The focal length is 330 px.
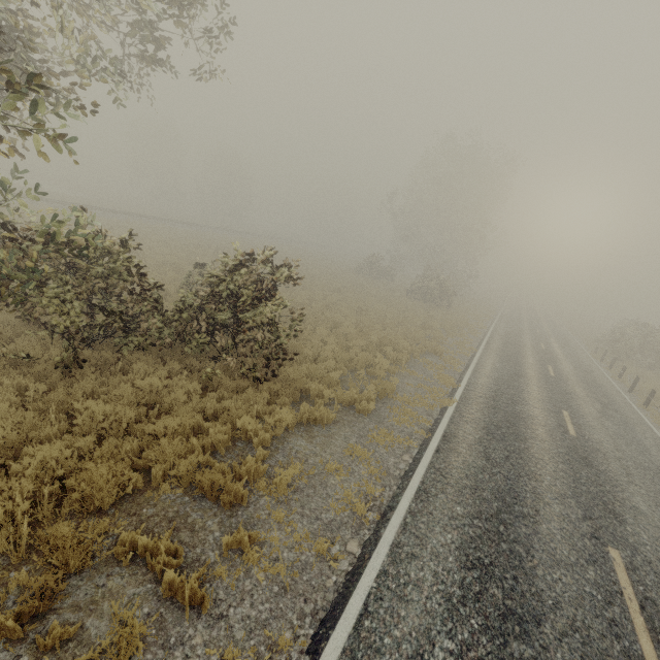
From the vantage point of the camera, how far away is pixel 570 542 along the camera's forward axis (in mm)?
6168

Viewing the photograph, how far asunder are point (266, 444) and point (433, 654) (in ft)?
14.0

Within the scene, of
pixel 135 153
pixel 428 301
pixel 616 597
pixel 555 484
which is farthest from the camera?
pixel 135 153

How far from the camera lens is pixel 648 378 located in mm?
22625

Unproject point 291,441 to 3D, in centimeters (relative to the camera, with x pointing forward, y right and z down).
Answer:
(737, -86, 250)

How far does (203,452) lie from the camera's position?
21.2ft

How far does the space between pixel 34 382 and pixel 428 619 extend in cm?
862

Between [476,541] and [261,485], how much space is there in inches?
152

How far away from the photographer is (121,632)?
10.3 feet

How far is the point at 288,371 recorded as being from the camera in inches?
388

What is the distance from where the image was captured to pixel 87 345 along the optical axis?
8820 mm

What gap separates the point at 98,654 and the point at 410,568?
12.8ft

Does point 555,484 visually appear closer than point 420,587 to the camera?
No

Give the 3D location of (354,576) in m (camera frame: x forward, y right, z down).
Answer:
(4.73, 0.35, 3.54)

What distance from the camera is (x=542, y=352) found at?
22156 millimetres

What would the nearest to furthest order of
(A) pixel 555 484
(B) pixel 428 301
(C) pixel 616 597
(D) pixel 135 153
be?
(C) pixel 616 597 → (A) pixel 555 484 → (B) pixel 428 301 → (D) pixel 135 153

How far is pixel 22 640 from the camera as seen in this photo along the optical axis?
3.36 meters

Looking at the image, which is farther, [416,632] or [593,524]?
[593,524]

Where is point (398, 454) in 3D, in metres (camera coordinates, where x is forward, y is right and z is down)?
(7.92, 1.65, 2.98)

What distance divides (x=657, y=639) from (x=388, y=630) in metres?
4.12

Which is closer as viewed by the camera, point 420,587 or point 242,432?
point 420,587

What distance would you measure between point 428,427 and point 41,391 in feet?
30.4

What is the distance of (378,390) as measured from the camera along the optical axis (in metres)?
10.2
